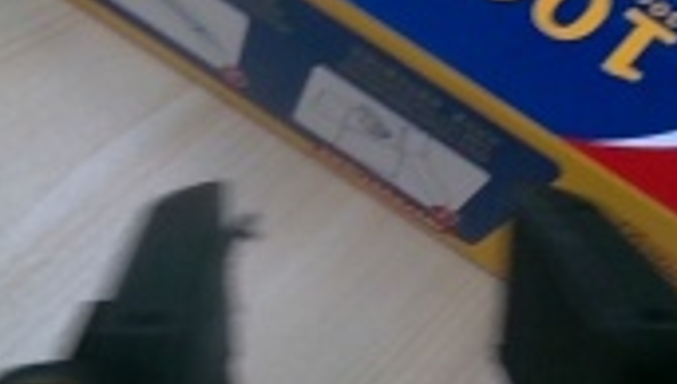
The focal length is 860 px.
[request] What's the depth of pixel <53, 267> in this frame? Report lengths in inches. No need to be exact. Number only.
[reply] 6
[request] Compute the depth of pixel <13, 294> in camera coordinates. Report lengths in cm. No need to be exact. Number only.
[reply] 16
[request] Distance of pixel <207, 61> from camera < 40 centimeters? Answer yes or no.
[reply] Yes.
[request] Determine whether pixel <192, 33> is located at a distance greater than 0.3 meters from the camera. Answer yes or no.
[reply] No.
